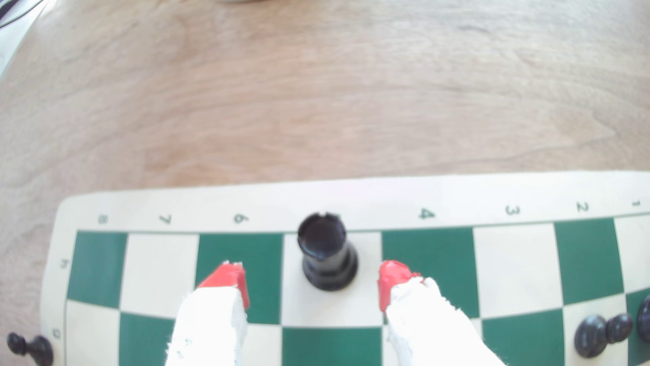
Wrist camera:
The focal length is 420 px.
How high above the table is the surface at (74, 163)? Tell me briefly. The surface at (74, 163) is 0 mm above the table.
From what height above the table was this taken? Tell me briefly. The camera is 155 mm above the table.
